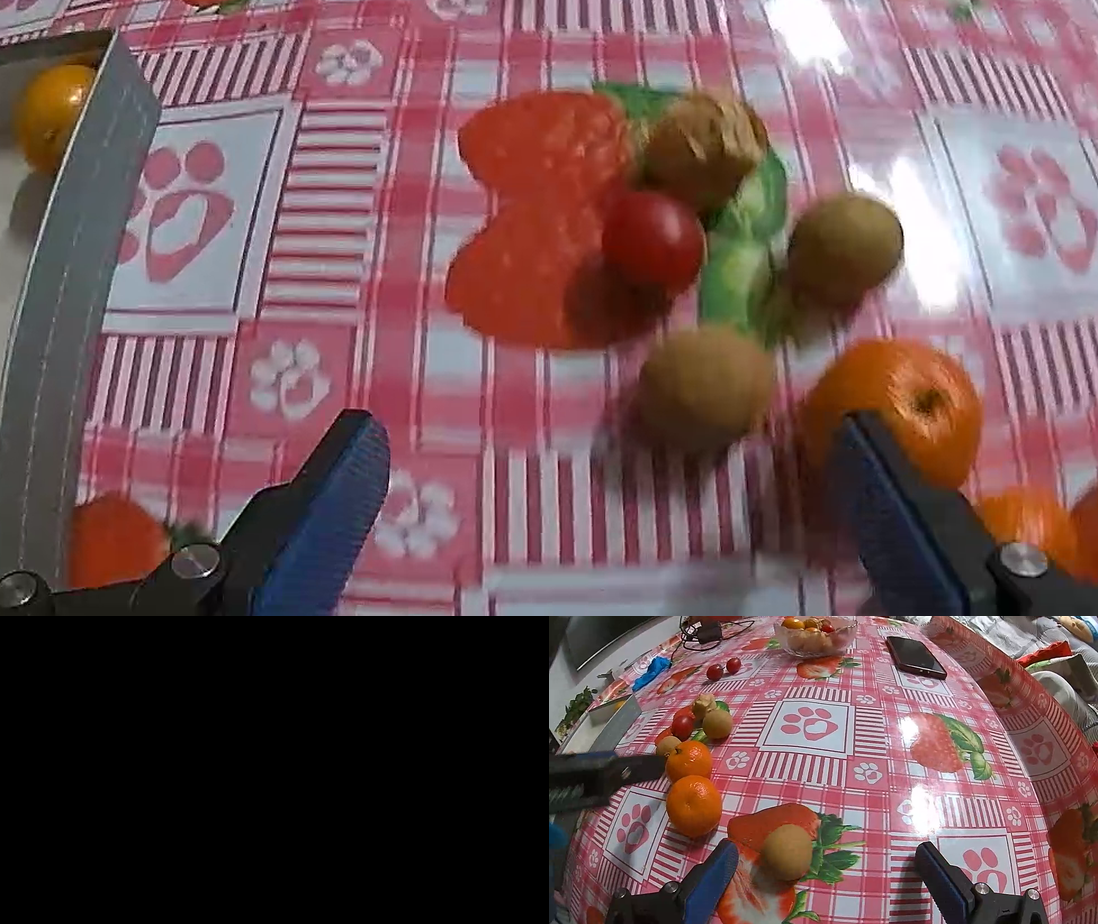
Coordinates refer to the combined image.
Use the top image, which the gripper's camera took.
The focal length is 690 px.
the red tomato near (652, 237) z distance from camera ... 5.7 in.
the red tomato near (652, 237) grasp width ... 0.9 in.
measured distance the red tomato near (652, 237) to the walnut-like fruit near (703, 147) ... 1.0 in.
